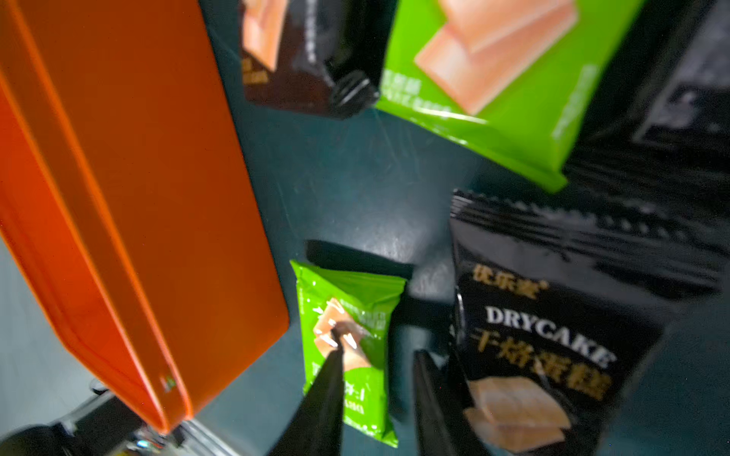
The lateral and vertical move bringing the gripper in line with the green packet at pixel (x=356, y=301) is 5 millimetres to the left and 23 millimetres up.
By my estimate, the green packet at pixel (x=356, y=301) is 93 millimetres from the camera.
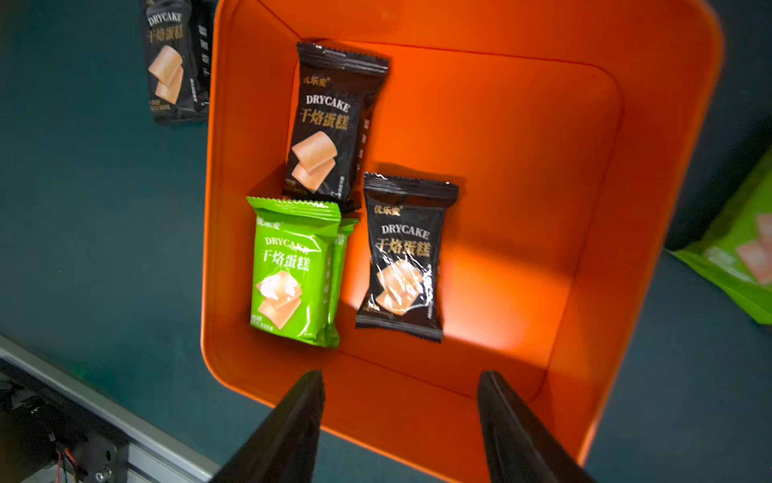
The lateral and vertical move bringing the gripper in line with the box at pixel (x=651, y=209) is 95 millimetres to the right and 53 millimetres up.
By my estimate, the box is 98 millimetres from the camera.
